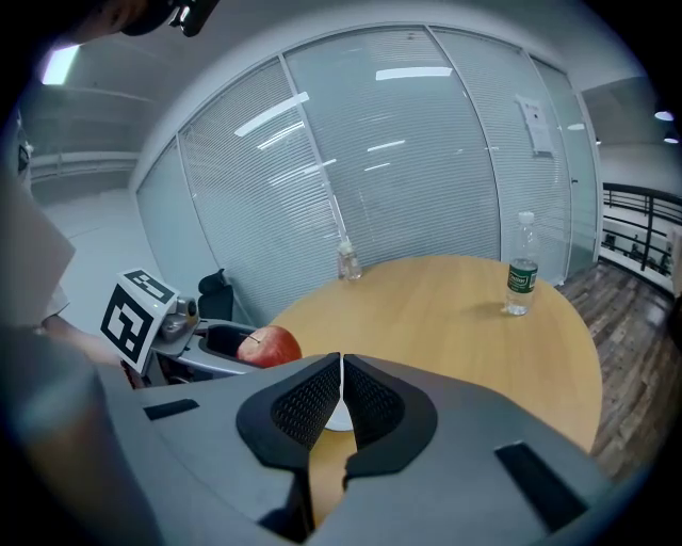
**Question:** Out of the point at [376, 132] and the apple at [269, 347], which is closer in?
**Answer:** apple at [269, 347]

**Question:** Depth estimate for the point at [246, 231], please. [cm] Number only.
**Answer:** 99.5

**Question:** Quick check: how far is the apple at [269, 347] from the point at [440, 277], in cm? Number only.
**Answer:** 57.7

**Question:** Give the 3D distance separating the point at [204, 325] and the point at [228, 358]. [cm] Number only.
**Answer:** 8.0

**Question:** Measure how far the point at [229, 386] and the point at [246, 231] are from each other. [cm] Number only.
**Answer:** 117.1

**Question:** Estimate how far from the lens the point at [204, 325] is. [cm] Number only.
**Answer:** 16.1

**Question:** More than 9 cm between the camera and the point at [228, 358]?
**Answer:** yes

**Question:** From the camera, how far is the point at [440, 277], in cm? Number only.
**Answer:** 52.8

